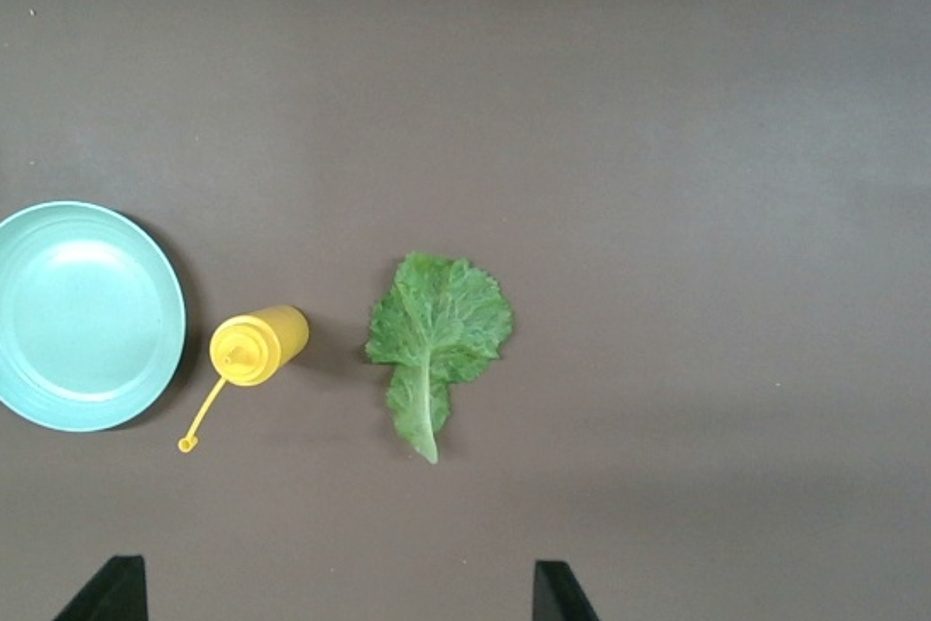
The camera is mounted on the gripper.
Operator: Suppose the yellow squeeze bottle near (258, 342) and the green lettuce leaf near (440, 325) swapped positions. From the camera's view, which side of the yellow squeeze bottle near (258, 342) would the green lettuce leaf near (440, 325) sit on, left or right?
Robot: left
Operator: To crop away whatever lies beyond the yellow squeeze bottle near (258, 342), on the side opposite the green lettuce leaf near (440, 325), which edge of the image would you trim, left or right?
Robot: left
